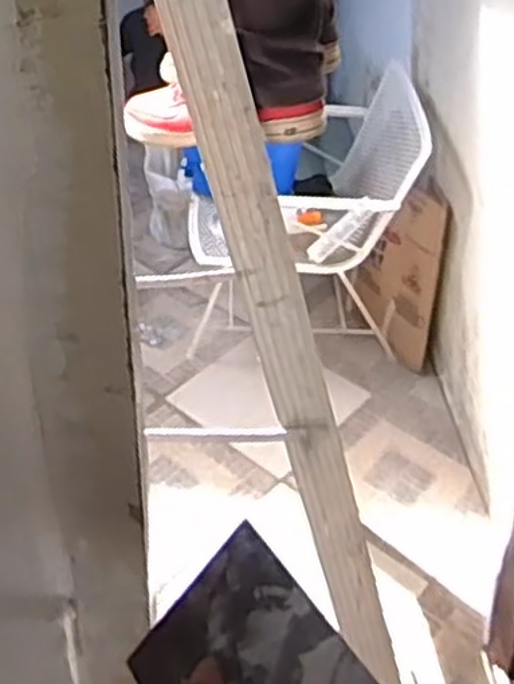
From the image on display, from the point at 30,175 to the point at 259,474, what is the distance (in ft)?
7.42

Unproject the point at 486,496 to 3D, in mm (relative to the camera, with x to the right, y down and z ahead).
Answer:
(633, 415, 2658)

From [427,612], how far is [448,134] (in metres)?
1.35

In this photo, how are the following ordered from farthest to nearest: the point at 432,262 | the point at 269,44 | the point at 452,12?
the point at 432,262
the point at 452,12
the point at 269,44

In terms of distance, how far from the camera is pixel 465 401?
2861 mm

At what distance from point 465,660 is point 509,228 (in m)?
1.01

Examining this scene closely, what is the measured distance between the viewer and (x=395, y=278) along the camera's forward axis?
2.91m

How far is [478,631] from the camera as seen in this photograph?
223.0 centimetres

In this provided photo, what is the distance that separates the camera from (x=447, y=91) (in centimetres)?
268.5

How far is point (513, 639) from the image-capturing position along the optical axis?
6.691 ft

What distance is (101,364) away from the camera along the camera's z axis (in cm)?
43.2

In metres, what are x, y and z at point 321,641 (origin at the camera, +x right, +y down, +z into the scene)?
(0.030, 0.148, 0.483)

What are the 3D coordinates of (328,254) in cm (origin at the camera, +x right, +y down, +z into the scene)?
(22.1, -28.2, 276.5)

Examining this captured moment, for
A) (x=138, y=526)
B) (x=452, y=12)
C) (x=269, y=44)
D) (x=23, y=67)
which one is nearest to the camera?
(x=23, y=67)

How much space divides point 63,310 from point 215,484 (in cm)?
222.9

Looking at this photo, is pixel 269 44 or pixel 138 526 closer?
pixel 138 526

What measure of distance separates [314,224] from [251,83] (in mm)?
1703

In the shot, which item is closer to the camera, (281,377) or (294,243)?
(281,377)

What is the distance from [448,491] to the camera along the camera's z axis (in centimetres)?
264.9

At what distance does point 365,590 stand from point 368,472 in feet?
3.16

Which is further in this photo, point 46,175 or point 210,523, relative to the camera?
point 210,523

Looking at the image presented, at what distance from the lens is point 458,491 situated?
8.728 feet

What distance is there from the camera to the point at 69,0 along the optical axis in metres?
0.31
